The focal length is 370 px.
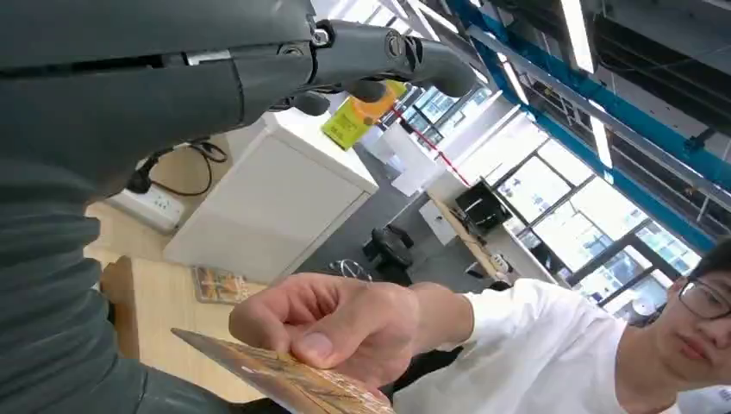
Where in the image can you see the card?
[285, 379]

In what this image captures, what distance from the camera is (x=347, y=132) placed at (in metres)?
0.525

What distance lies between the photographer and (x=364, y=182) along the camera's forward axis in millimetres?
522

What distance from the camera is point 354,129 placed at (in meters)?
0.525
